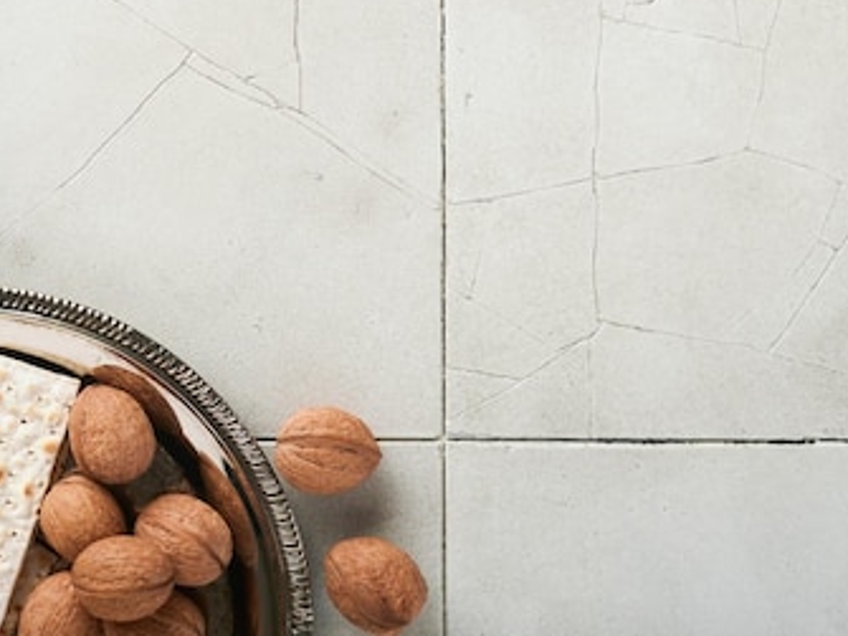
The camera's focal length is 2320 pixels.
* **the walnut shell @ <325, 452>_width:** 0.03 m
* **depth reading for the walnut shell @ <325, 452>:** 0.88 m
